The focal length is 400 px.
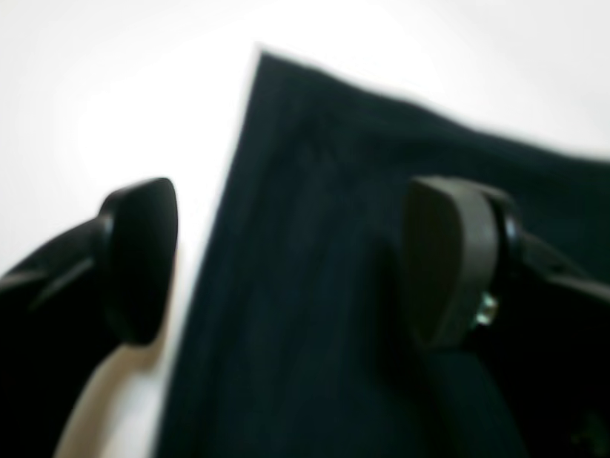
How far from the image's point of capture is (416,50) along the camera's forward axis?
194 millimetres

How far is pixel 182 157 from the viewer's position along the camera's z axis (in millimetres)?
167

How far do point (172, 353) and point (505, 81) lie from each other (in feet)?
0.626

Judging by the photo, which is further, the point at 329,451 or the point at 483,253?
the point at 329,451

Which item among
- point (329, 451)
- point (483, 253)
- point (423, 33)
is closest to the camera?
point (483, 253)

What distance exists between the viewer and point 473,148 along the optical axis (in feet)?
0.592

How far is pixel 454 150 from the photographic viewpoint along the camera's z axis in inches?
6.93

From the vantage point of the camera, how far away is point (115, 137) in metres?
0.167

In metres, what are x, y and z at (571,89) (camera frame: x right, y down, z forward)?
(0.128, -0.067, 0.196)

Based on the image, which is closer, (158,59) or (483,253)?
(483,253)

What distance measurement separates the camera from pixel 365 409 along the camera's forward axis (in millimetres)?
146

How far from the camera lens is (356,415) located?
0.477ft

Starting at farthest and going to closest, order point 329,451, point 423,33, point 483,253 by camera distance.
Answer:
1. point 423,33
2. point 329,451
3. point 483,253

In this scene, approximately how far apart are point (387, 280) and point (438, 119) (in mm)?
80

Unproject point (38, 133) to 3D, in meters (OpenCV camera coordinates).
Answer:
(-0.112, -0.040, 0.165)

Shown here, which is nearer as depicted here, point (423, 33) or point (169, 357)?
point (169, 357)

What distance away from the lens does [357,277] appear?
156 mm

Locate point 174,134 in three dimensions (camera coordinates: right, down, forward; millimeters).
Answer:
(-56, -40, 170)

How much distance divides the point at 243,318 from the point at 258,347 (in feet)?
0.039

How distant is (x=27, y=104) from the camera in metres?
0.168

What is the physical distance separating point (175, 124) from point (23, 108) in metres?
0.064

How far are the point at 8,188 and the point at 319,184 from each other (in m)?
0.124

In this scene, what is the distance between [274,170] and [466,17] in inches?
5.13
